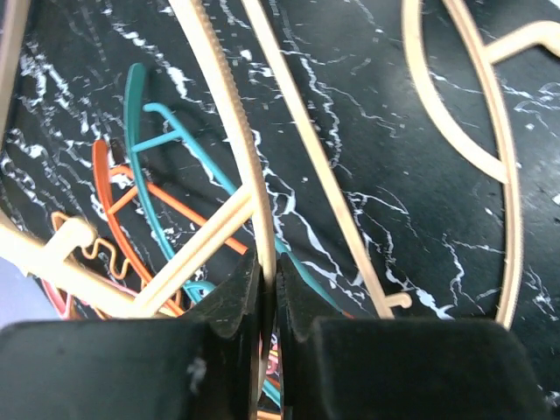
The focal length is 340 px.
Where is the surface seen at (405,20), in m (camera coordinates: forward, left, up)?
(0.192, -0.075, 0.109)

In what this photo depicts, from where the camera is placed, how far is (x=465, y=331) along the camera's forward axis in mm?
33

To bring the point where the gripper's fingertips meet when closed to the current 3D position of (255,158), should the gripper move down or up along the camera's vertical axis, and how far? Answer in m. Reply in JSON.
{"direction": "up", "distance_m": 0.035}

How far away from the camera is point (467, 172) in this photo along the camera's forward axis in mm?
204

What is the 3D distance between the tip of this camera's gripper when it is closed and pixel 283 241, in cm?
12.6

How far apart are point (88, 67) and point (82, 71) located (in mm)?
11

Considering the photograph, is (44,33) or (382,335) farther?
(44,33)

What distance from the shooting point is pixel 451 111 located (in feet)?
0.658

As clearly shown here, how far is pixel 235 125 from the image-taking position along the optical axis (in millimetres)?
96

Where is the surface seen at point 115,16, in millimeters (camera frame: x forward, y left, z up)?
(301, 141, 174)

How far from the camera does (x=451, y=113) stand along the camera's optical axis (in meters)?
0.201

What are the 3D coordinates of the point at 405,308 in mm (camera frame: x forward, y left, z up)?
(241, -93, -68)

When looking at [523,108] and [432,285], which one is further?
[432,285]

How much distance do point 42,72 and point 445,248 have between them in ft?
1.398

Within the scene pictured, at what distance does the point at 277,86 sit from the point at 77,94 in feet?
0.753

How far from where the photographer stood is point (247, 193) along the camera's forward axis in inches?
4.29

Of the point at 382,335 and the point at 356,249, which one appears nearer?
the point at 382,335

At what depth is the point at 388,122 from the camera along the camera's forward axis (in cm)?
21.8

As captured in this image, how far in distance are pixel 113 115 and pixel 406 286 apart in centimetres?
30.3

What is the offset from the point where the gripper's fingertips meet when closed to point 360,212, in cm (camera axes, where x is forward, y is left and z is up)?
(9.1, -6.2, 1.9)

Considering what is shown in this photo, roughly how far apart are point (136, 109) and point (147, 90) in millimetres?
20

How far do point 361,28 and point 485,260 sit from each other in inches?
6.43

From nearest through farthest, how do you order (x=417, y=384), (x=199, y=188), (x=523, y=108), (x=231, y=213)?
(x=417, y=384) < (x=231, y=213) < (x=523, y=108) < (x=199, y=188)

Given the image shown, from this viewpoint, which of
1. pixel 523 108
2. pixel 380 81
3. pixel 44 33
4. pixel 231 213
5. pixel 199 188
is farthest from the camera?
pixel 44 33

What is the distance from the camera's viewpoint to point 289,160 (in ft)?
0.842

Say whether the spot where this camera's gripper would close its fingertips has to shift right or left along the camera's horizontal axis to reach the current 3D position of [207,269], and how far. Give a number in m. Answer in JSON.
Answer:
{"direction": "left", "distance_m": 0.060}

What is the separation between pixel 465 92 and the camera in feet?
0.640
